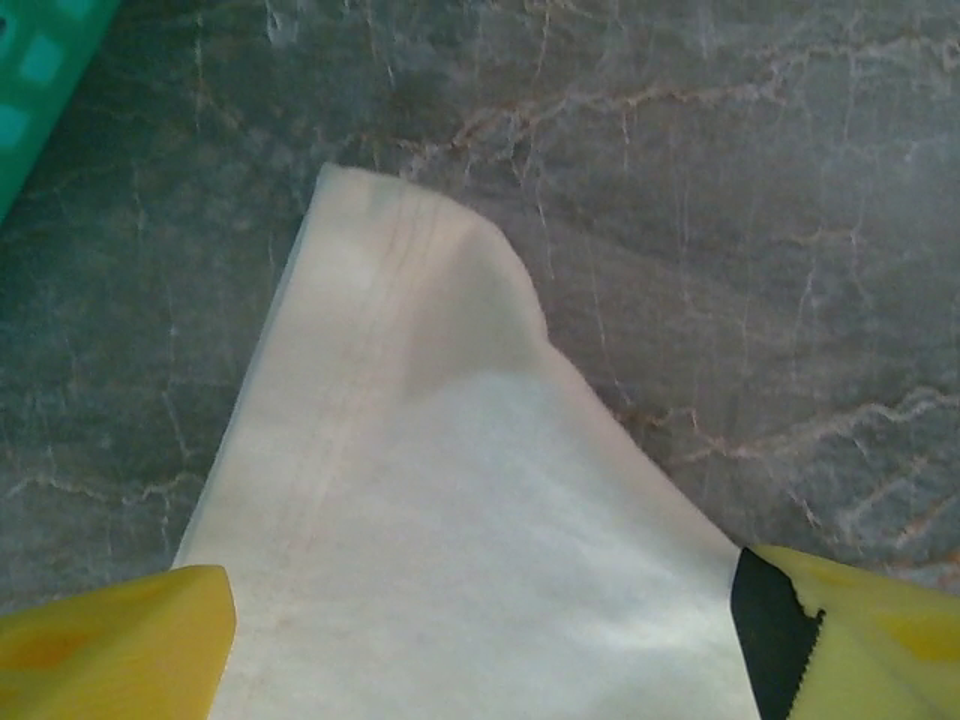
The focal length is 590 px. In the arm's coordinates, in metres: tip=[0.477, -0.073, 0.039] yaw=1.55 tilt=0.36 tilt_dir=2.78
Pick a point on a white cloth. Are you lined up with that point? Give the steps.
White cloth: pixel (447, 543)
Going straight down, the gripper lands at: (466, 524)
Gap right in the picture: about -0.004 m
Gap up in the picture: about -0.004 m
Picture right, in the arm's axes = (cos(yaw), sin(yaw)) = (cos(1.55), sin(1.55)) = (0.021, 1.000)
Picture up, in the arm's axes = (-sin(yaw), cos(yaw)) = (-1.000, 0.021)
Move = gap right * picture right + gap up * picture up = -0.004 * (0.021, 1.000) + (-0.004) * (-1.000, 0.021) = (0.004, -0.004) m
New position = tip + move = (0.477, -0.073) + (0.004, -0.004) = (0.481, -0.077) m
Distance to move = sqrt(0.004^2 + (-0.004)^2) = 0.006 m
Lined up (within 0.02 m)? 0.006 < 0.02, so yes
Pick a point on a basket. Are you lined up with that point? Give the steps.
Basket: pixel (51, 38)
Going straight down, the gripper lands at: (466, 524)
Gap right in the picture: about -0.064 m
Gap up in the picture: about 0.086 m
Picture right, in the arm's axes = (cos(yaw), sin(yaw)) = (cos(1.55), sin(1.55)) = (0.021, 1.000)
Picture up, in the arm's axes = (-sin(yaw), cos(yaw)) = (-1.000, 0.021)
Move = gap right * picture right + gap up * picture up = -0.064 * (0.021, 1.000) + 0.086 * (-1.000, 0.021) = (-0.087, -0.062) m
New position = tip + move = (0.477, -0.073) + (-0.087, -0.062) = (0.390, -0.135) m
Distance to move = sqrt((-0.087)^2 + (-0.062)^2) = 0.107 m
Lined up (within 0.02 m)? 0.107 >= 0.02, so no
